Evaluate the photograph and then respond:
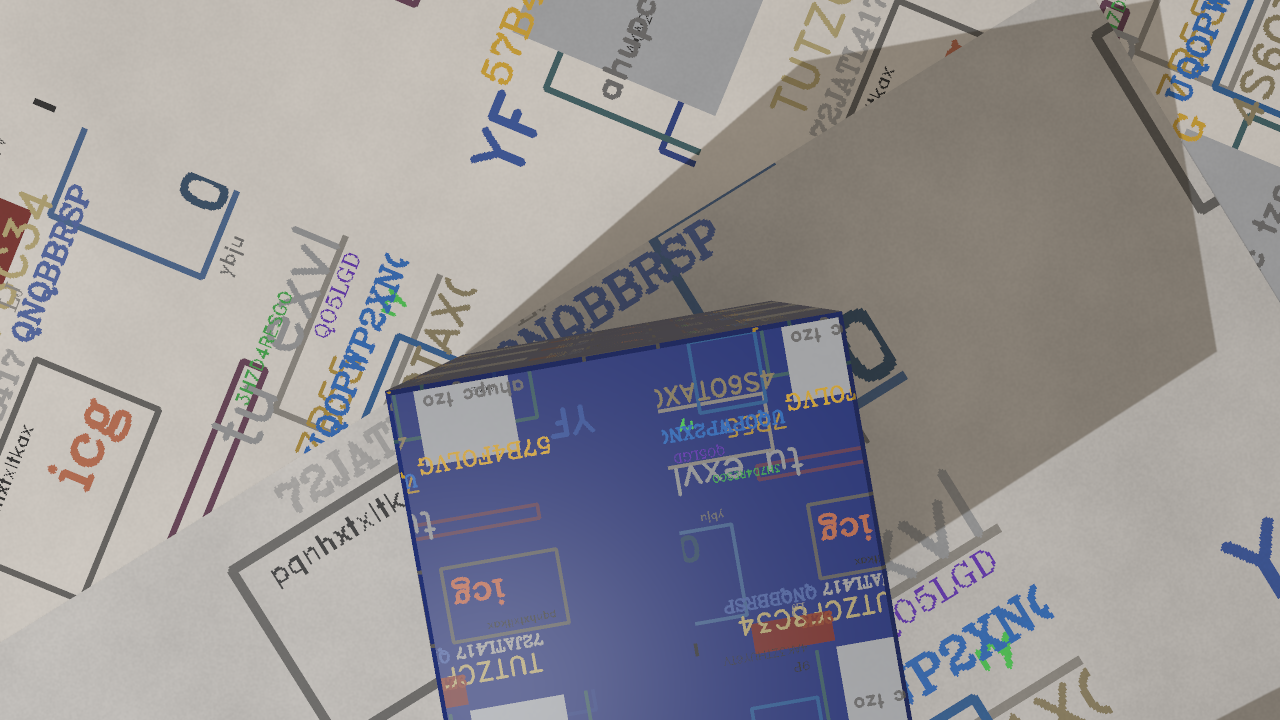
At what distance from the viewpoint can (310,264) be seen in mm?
571

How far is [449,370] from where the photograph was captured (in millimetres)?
444

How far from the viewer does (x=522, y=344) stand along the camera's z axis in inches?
22.33

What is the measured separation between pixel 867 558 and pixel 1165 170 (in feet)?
0.71

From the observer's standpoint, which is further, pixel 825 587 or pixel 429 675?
pixel 429 675

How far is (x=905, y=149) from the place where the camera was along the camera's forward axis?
57.1cm

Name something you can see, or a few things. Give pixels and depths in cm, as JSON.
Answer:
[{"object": "box", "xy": [652, 525], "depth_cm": 38.5}]

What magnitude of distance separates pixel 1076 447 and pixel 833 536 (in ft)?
0.66

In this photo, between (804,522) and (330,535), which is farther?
(330,535)

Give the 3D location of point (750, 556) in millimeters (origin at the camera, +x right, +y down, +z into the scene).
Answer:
(17, 30, 386)

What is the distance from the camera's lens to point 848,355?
0.39 metres

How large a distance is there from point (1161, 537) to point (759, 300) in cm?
10.7

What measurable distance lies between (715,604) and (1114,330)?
0.21 metres

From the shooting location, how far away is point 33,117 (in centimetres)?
57.0

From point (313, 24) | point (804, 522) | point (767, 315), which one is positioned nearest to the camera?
point (804, 522)

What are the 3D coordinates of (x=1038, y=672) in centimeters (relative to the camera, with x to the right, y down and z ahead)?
(9.2, 7.2, 57.5)

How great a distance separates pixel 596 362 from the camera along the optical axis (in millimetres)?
384

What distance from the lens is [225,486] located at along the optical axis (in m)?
0.57
